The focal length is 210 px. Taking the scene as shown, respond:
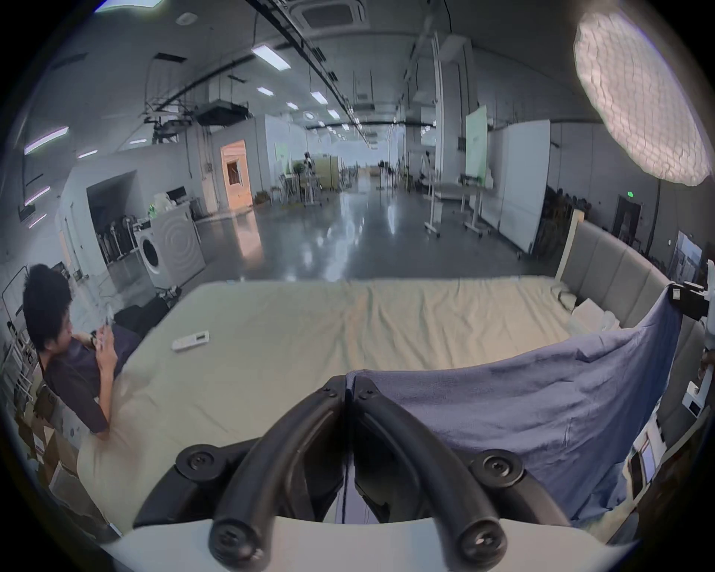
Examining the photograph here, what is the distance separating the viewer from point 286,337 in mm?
624

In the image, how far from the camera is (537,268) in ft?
6.494

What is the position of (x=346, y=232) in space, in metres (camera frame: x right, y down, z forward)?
(-0.172, -0.807, 3.091)

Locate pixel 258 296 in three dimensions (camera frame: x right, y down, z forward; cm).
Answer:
(-41.9, 3.9, 82.9)

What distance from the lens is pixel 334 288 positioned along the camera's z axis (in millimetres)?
853

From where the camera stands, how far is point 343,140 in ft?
18.894

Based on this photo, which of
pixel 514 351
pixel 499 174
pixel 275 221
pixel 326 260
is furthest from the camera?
pixel 275 221

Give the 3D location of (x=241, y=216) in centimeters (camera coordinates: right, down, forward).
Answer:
(-305.5, -186.9, 485.4)

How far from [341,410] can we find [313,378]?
18.25 inches

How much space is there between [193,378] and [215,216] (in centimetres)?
669.5

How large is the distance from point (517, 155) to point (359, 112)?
557.0cm

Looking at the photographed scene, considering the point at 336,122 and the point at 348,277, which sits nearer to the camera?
the point at 348,277

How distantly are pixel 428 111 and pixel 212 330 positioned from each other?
25.272ft

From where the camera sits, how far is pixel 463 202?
4097 mm

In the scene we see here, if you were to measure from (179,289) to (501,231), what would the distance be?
4.513 meters

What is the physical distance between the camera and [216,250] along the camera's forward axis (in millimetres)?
2882

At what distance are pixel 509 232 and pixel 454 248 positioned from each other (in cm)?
118.3

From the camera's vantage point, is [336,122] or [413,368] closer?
[413,368]

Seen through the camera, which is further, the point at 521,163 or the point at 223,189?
the point at 223,189

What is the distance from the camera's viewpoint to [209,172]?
5200mm

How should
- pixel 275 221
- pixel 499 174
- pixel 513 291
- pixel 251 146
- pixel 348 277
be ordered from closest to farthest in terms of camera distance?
1. pixel 513 291
2. pixel 348 277
3. pixel 499 174
4. pixel 275 221
5. pixel 251 146

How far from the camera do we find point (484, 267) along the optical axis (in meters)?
2.013

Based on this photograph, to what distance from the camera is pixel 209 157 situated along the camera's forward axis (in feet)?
16.488
